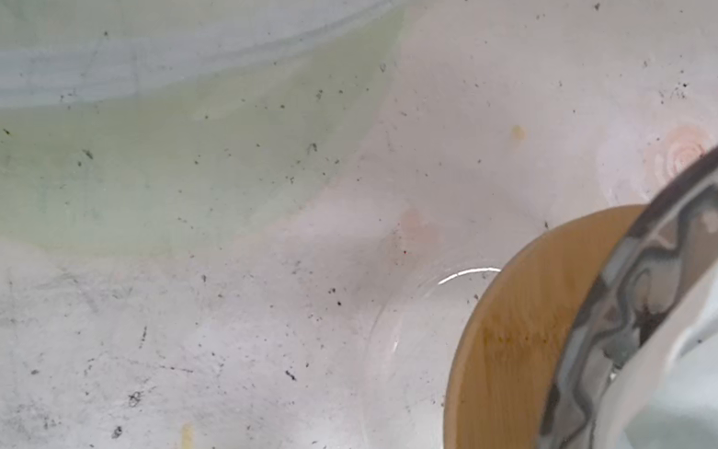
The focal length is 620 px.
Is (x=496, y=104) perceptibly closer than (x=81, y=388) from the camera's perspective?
No

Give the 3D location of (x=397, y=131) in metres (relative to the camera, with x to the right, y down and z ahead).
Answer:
(0.018, -0.034, 0.261)

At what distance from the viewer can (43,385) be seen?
0.24m

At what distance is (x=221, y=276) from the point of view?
24.7 centimetres

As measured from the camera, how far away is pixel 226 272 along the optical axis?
0.25 metres

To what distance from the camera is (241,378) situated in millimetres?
243

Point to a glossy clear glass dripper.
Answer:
(574,442)

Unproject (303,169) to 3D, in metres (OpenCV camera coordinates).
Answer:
(-0.018, -0.018, 0.255)

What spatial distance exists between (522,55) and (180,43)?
0.13m

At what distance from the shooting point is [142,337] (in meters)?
0.24

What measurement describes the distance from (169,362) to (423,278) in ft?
0.31

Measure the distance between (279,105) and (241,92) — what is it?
1.4cm

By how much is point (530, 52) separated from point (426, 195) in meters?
0.08

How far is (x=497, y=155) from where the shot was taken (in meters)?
0.26

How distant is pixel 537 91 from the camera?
0.27 m

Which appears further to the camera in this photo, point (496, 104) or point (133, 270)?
point (496, 104)

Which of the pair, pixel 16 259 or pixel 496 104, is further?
pixel 496 104

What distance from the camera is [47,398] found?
23.7cm
